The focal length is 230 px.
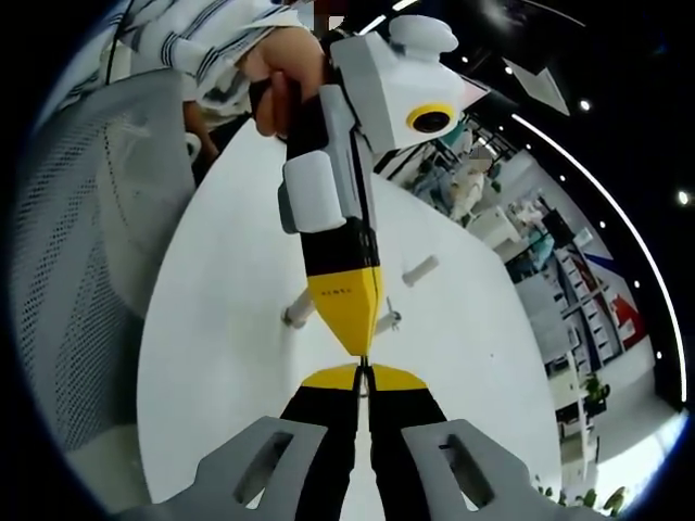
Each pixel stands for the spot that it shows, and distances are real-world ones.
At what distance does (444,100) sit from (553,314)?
110.9 cm

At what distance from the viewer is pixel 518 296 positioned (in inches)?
34.34

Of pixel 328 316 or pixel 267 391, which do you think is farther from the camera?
pixel 267 391

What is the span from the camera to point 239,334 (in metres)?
0.18

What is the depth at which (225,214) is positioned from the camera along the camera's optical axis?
0.784 ft

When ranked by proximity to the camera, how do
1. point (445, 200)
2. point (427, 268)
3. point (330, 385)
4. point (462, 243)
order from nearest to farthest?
point (330, 385) → point (427, 268) → point (462, 243) → point (445, 200)

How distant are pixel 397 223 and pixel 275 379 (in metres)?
0.40

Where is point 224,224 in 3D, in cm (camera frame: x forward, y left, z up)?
(23.1, 15.5, 4.8)

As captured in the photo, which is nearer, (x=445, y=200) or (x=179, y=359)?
(x=179, y=359)

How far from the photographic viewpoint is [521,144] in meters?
4.05

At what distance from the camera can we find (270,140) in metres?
0.39

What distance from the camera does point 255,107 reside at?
115 millimetres

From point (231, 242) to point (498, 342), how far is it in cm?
60.3

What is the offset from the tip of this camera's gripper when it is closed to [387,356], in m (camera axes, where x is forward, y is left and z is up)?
(0.141, -0.031, -0.050)

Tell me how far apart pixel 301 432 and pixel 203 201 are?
0.28 metres

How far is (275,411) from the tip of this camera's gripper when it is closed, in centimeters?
10.4

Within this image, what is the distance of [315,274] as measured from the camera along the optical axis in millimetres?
97

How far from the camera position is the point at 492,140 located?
4456mm

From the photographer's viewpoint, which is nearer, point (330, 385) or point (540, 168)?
point (330, 385)

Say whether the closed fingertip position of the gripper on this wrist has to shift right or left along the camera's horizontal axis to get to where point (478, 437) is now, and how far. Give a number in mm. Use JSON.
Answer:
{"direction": "right", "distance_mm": 30}

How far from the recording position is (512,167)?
14.296 feet

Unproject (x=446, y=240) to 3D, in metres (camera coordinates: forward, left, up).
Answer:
(0.613, -0.247, 0.070)

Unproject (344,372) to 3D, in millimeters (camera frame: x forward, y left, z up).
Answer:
(98, 6, -50)

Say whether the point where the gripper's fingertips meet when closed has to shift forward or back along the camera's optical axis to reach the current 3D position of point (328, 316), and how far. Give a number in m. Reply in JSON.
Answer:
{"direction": "back", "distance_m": 0.024}

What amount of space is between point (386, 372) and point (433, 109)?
0.14 metres

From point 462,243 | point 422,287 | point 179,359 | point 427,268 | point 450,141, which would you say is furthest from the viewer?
point 450,141

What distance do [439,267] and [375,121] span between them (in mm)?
423
